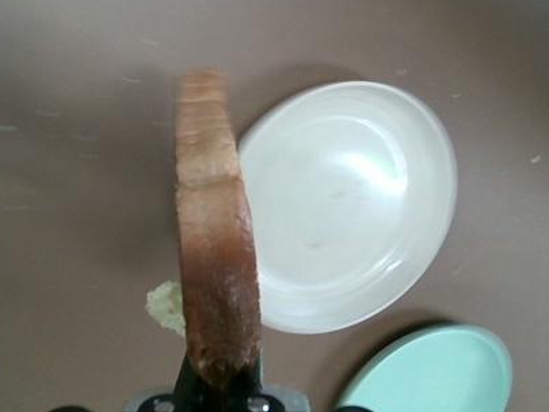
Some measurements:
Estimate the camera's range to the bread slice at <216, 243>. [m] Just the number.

0.124

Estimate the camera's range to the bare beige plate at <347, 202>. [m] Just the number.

0.408

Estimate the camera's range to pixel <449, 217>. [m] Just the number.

0.444

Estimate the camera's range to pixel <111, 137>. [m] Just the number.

0.332

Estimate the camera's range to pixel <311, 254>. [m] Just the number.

0.411

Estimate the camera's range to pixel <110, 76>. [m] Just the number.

0.317

